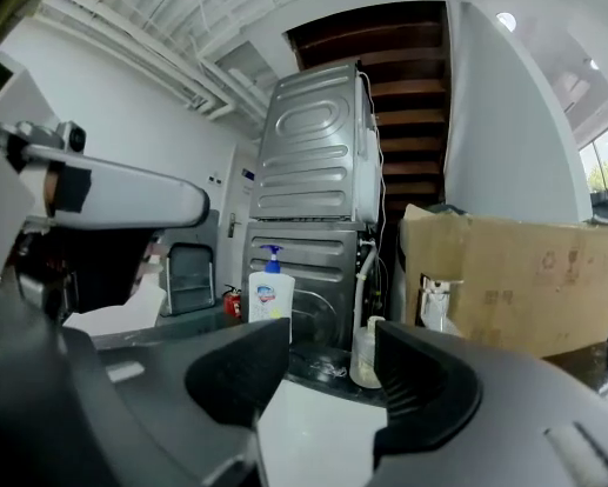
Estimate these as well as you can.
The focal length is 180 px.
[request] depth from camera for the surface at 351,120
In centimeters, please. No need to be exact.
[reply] About 59 cm
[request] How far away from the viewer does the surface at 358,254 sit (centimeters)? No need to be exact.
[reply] About 58 cm
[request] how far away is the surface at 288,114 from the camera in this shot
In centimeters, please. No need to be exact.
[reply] About 73 cm
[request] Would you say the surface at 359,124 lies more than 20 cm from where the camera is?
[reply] Yes
